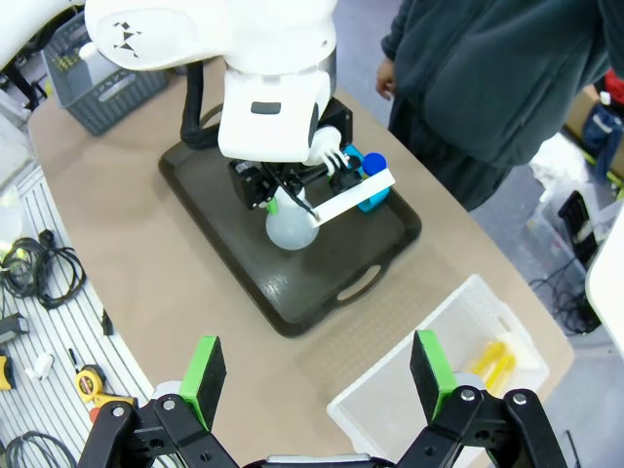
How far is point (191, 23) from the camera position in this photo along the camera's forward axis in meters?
0.174

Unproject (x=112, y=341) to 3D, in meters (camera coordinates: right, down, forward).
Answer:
(-0.420, 0.213, 0.639)

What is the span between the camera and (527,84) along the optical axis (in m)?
0.429

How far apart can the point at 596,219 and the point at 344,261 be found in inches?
60.21

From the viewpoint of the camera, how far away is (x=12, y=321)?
23.28 inches

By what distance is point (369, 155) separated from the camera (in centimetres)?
47.9

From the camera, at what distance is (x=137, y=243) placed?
22.10 inches

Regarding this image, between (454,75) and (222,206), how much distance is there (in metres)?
0.449

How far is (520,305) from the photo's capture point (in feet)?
1.772

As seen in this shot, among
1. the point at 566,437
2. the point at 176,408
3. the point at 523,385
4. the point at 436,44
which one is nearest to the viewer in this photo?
the point at 176,408

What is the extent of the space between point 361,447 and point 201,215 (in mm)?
436

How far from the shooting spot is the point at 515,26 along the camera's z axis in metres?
0.380

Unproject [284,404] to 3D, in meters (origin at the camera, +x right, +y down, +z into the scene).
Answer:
(-0.044, 0.248, 0.495)

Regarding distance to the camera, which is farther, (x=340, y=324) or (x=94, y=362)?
(x=94, y=362)

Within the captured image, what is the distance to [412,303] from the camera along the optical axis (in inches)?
21.30

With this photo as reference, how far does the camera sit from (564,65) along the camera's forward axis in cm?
37.3

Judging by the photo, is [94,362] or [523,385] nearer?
[523,385]

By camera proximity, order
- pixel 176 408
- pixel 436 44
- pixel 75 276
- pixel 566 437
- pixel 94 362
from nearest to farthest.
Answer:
pixel 176 408, pixel 436 44, pixel 94 362, pixel 75 276, pixel 566 437

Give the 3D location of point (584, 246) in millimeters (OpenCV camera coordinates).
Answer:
(1308, 30, 1352)

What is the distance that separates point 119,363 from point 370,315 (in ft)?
1.703

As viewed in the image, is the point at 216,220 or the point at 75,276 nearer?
the point at 216,220

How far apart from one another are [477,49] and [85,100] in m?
0.676

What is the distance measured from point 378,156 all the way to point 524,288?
0.354m
